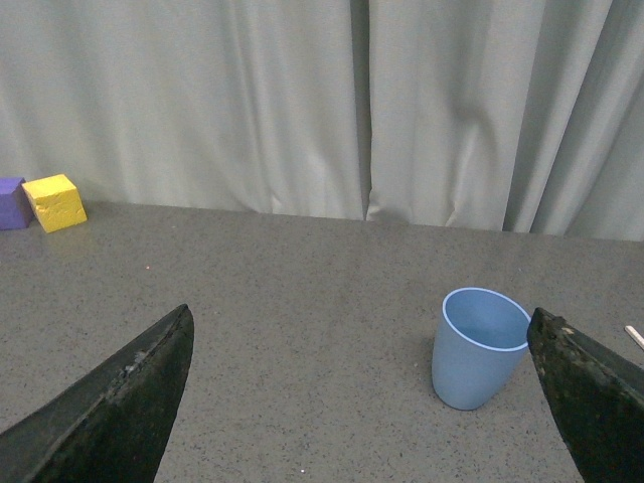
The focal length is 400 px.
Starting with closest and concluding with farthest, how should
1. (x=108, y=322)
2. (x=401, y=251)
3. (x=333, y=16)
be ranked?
(x=108, y=322), (x=333, y=16), (x=401, y=251)

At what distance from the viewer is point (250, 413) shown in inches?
14.79

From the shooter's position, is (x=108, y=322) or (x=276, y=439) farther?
(x=108, y=322)

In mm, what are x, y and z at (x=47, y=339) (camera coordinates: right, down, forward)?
(-299, 101, 434)

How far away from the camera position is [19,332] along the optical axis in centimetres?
44.0

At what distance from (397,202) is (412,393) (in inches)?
13.20

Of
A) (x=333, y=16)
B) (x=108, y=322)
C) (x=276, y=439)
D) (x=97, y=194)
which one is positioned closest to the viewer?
(x=276, y=439)

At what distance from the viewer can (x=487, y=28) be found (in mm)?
516

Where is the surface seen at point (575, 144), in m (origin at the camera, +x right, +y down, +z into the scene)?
(0.390, -0.158, 0.612)

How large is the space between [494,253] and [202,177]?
492mm

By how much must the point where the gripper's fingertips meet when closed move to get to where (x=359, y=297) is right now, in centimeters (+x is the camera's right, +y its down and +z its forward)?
(3.9, 4.7, 42.2)

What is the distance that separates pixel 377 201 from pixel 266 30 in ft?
0.972

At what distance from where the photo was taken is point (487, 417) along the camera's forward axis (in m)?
0.383

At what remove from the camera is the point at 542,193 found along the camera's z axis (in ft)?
2.172

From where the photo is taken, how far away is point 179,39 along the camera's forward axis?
0.542 metres

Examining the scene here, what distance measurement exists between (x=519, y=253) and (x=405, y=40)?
373mm

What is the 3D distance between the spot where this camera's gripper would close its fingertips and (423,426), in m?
0.322

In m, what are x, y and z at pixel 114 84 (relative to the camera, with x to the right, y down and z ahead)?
(-0.303, -0.238, 0.581)

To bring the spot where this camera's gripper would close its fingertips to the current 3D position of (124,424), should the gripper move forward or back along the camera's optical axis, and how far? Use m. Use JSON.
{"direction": "back", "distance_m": 0.033}

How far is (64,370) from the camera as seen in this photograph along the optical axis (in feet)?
1.320

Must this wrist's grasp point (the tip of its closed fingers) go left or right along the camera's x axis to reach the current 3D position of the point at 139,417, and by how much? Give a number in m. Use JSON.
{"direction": "left", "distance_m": 0.044}

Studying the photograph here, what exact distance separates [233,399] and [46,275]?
1.076ft

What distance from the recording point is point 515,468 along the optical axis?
0.348 meters

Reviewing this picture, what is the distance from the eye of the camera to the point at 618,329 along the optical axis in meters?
0.509

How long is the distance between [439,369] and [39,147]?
67.6cm

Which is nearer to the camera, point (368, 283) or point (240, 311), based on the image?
point (240, 311)

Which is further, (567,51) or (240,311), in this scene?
(567,51)
